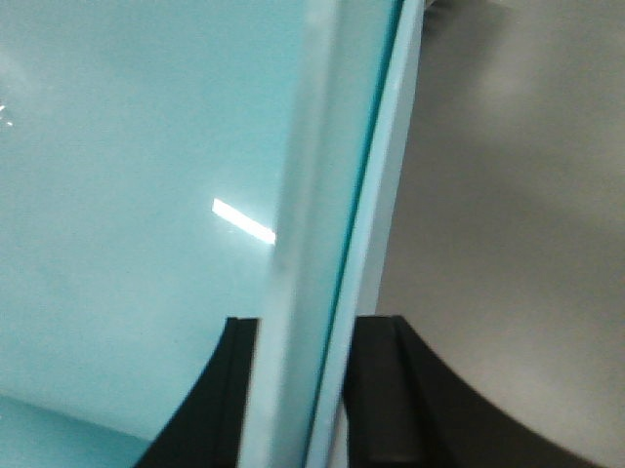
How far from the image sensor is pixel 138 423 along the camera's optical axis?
0.22 meters

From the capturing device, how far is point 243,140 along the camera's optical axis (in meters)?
0.21

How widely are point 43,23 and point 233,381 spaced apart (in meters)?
0.19

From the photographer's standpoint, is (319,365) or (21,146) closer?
(319,365)

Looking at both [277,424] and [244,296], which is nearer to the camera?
[277,424]

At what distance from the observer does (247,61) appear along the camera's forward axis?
0.21 metres

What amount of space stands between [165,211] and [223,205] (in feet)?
0.08

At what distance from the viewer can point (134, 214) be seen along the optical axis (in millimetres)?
208

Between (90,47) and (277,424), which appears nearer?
(277,424)

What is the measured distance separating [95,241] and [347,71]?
0.17 metres

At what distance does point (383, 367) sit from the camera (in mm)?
92

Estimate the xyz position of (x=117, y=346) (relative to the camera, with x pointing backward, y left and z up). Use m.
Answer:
(-0.213, 0.085, -0.056)

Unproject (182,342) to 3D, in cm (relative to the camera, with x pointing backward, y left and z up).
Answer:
(-21.4, 5.7, -5.5)

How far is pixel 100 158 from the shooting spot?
20.6 centimetres

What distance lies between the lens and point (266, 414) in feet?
0.24

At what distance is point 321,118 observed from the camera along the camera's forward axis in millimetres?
73

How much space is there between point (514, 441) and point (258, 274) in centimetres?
15.5

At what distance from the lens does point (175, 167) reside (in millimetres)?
207

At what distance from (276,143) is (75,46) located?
0.09 meters

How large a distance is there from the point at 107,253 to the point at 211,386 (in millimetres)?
144

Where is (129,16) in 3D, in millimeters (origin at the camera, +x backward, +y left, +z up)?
(-199, 75, 83)
